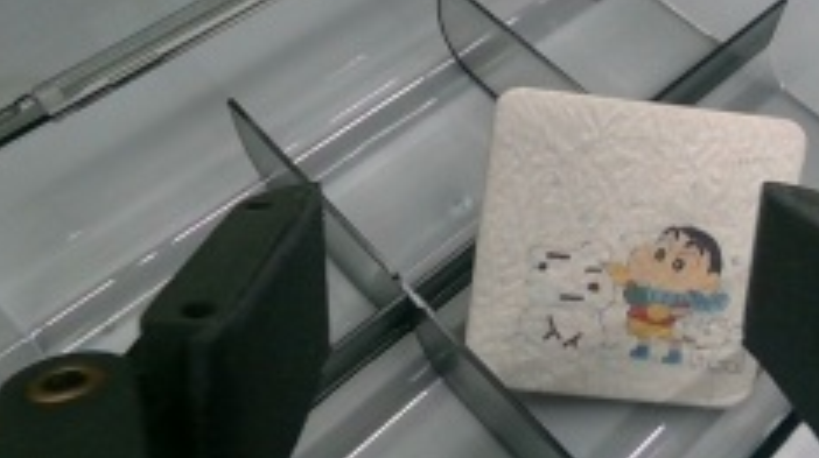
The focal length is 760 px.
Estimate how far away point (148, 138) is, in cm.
18.5
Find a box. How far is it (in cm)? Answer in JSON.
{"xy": [246, 8], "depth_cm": 15.0}
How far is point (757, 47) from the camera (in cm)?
19.2
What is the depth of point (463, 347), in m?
0.14
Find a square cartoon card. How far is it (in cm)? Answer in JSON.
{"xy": [624, 180], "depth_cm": 13.8}
